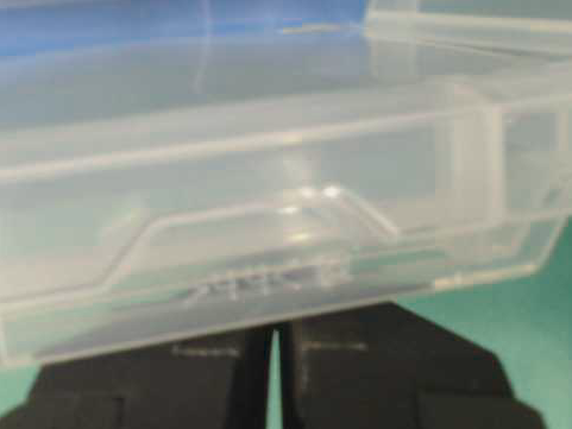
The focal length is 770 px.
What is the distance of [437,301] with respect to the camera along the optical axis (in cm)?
29.2

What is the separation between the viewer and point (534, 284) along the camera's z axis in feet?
0.98

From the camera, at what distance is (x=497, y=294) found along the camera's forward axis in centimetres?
29.8

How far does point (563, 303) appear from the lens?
0.30 m

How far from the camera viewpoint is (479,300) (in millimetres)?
297

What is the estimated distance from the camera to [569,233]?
0.30 m

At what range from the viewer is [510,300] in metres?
0.30
